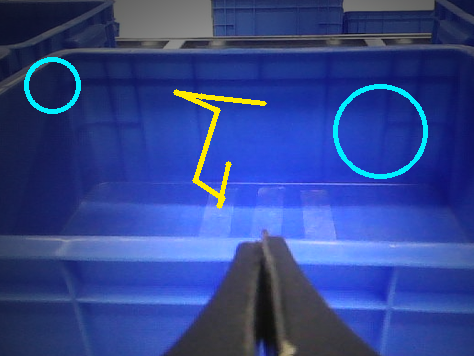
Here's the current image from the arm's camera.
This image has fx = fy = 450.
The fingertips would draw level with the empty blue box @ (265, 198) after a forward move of 36 cm.
